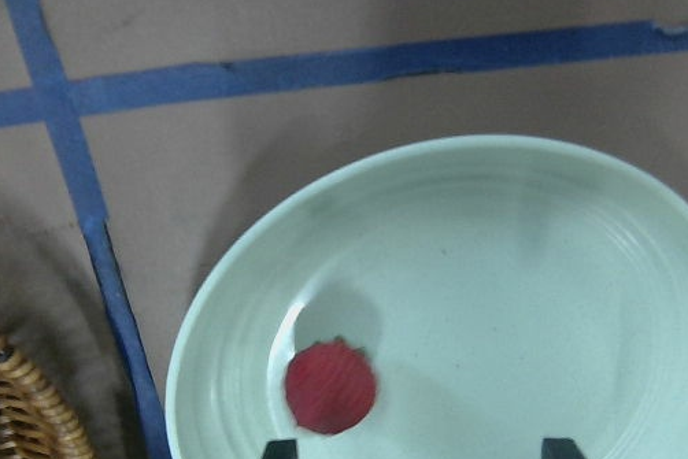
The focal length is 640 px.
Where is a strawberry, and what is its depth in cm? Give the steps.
Pixel: (329, 376)
Opposite edges: (289, 407), (369, 367)
Span in pixels = √((369 − 289)² + (407 − 367)²) = 89 px
Real span ≈ 3.2 cm
Distance = focal length × real span / span in pixels = 640 × 3.2 / 89 = 23.0 cm
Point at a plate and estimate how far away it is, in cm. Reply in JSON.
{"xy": [531, 292], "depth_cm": 21.7}
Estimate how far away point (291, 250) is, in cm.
19.1
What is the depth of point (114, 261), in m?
0.207
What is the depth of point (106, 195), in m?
0.196
